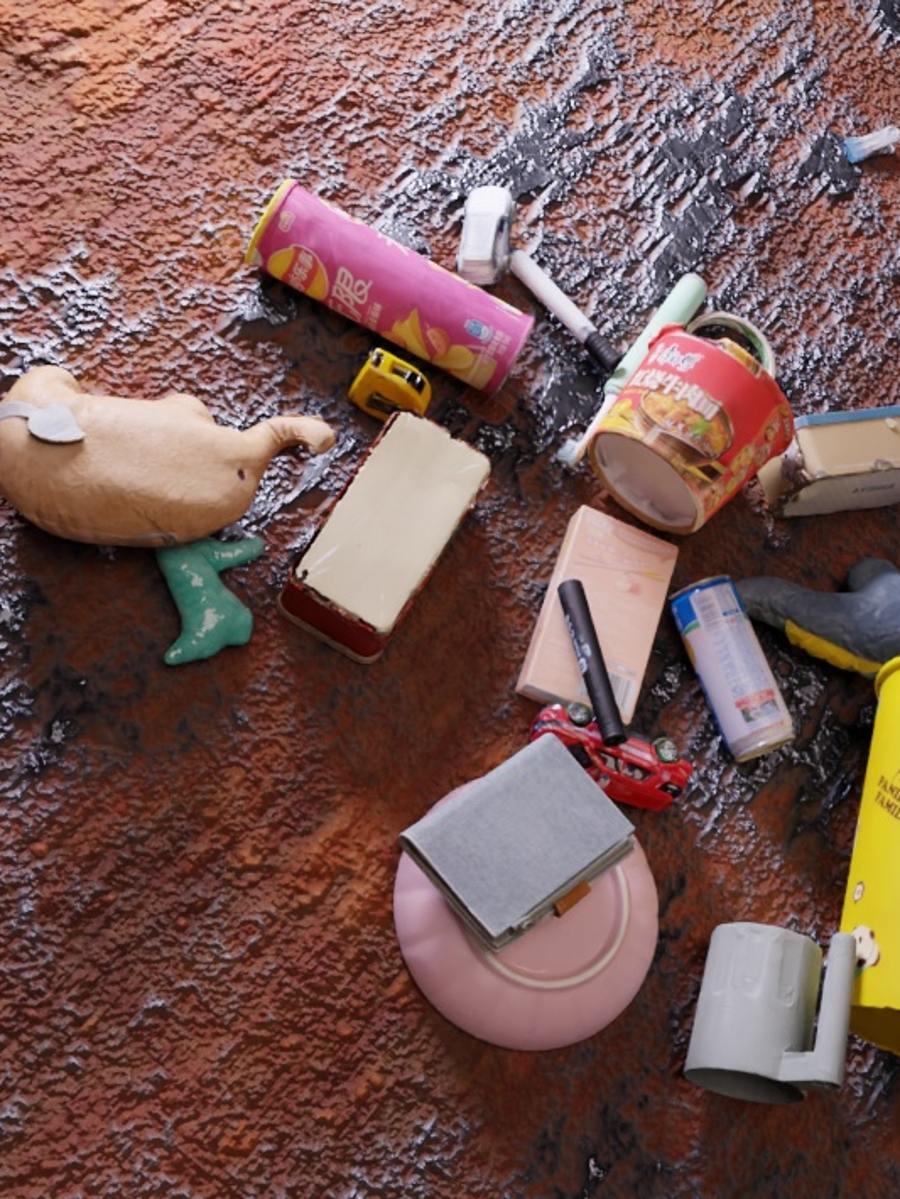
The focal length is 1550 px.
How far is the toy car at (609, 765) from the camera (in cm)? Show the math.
Edges: (535, 718), (680, 794)
Real span ≈ 11.7 cm
Span in the image = √((680 − 535)² + (794 − 718)²) = 164 px
Distance from the camera = focal length × real span / span in the image = 1550 × 11.7 / 164 = 110.6 cm
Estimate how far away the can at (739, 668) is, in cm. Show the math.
Edges: (696, 583), (768, 753)
Real span ≈ 13.9 cm
Span in the image = √((768 − 696)² + (753 − 583)²) = 185 px
Distance from the camera = focal length × real span / span in the image = 1550 × 13.9 / 185 = 116.5 cm
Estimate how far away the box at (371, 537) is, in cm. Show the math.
Edges: (447, 432), (318, 637)
Real span ≈ 17.1 cm
Span in the image = √((447 − 318)² + (637 − 432)²) = 242 px
Distance from the camera = focal length × real span / span in the image = 1550 × 17.1 / 242 = 109.5 cm
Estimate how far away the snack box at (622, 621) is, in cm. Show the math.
Edges: (604, 512), (544, 703)
Real span ≈ 15.0 cm
Span in the image = √((604 − 544)² + (703 − 512)²) = 200 px
Distance from the camera = focal length × real span / span in the image = 1550 × 15.0 / 200 = 116.2 cm
